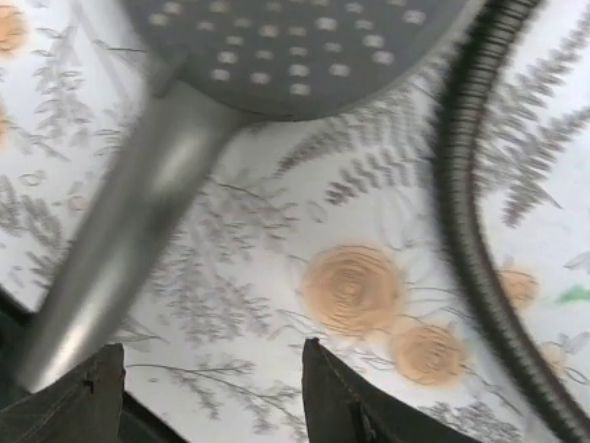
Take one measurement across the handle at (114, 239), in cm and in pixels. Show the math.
True span ≈ 3.0 cm
Edges: (83, 219), (153, 263)
Span in pixels = √((153 − 83)² + (263 − 219)²) = 83 px
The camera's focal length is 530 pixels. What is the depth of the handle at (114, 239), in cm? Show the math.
Distance from the camera = focal length × true span ÷ span in pixels = 530 × 3.0 ÷ 83 = 19.2 cm
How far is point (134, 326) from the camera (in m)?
0.245
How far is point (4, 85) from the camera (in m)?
0.216
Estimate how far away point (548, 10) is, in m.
0.162
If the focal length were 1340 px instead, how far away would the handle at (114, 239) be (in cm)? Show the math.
Distance from the camera = focal length × true span ÷ span in pixels = 1340 × 3.0 ÷ 83 = 48.4 cm
